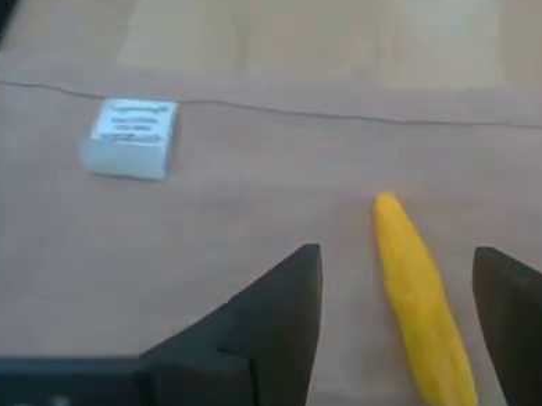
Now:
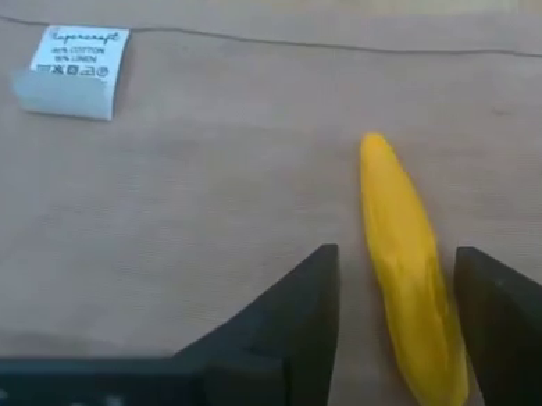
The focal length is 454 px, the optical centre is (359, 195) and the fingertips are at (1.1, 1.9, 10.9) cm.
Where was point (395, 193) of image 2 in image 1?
[407, 244]
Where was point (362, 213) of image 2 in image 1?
[378, 260]
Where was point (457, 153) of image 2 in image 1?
[456, 209]
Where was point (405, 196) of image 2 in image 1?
[415, 246]
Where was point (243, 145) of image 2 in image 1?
[276, 202]
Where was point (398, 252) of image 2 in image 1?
[411, 292]
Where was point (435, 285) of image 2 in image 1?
[446, 319]
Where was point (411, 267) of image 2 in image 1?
[423, 304]
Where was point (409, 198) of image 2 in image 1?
[418, 247]
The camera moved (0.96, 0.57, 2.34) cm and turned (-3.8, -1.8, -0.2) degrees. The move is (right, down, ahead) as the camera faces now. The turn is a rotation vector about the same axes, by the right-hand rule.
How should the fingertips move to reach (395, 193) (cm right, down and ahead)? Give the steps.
Match in image 1: (407, 244)
Lens distortion: small
Without the rotation = (407, 244) rotated by (3.8, 1.8, 0.2) degrees = (421, 214)
Shift in x = 421 - 395 = 26 px
Pixels from centre = 421 - 359 = 62 px
Depth = (focal length * move right - pixels from centre * move ahead) / shift = (454 * 0.96 - 62 * 2.34) / 26 = (435.84 - 145.08) / 26 = 290.76 / 26 = 11.2 cm
Right of the camera = (x - centre x) * depth / focal length = (395 - 359) * 11.2 / 454 = 0.9 cm
Down from the camera = (y - centre y) * depth / focal length = (193 - 195) * 11.2 / 454 = 0.0 cm
Offset = (right, down, depth) - fingertips = (0.9, 0.0, 11.2) - (1.1, 1.9, 10.9) = (-0.2, -1.9, 0.3) cm
Between the fingers? maybe
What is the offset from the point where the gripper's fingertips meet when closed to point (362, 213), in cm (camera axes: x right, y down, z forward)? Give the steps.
Match in image 1: (378, 260)
Lens distortion: small
Without the rotation = (378, 260) rotated by (3.8, 1.8, 0.2) degrees = (392, 230)
Shift in x = 392 - 362 = 30 px
Pixels from centre = 392 - 359 = 33 px
Depth = (focal length * move right - pixels from centre * move ahead) / shift = (454 * 0.96 - 33 * 2.34) / 30 = (435.84 - 77.22) / 30 = 358.62 / 30 = 12.0 cm
Right of the camera = (x - centre x) * depth / focal length = (362 - 359) * 12.0 / 454 = 0.1 cm
Down from the camera = (y - centre y) * depth / focal length = (213 - 195) * 12.0 / 454 = 0.5 cm
Offset = (right, down, depth) - fingertips = (0.1, 0.5, 12.0) - (1.1, 1.9, 10.9) = (-1.0, -1.4, 1.1) cm
Between the fingers? maybe
